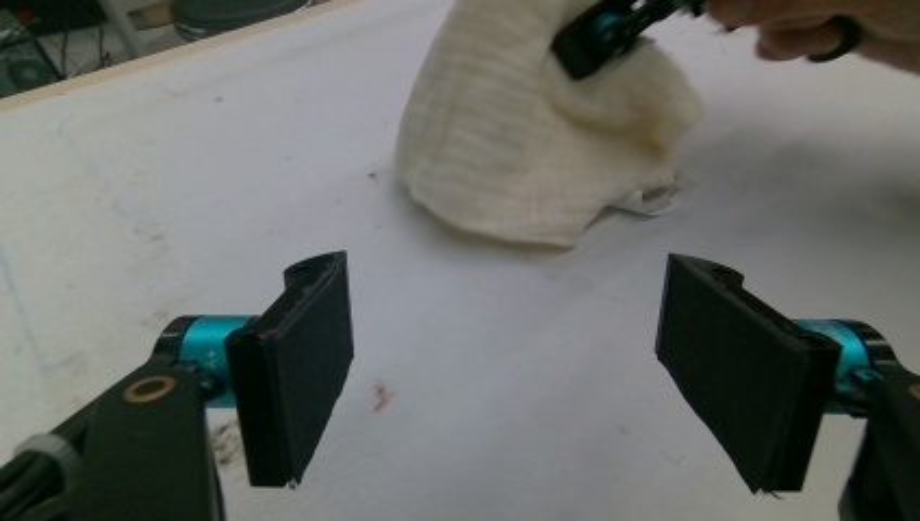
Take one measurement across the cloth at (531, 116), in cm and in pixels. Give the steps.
Actual span ≈ 14.1 cm
Opposite edges: (422, 69), (673, 178)
Span in pixels = √((673 - 422)² + (178 - 69)²) = 274 px
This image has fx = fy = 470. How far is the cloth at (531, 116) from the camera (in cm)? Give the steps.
Depth = focal length × actual span / span in pixels = 470 × 14.1 / 274 = 24.2 cm
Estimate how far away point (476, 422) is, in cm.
16.8
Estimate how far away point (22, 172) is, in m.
0.279
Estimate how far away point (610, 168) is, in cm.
24.0
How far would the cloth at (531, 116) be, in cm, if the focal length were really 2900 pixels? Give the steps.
Depth = focal length × actual span / span in pixels = 2900 × 14.1 / 274 = 149.2 cm
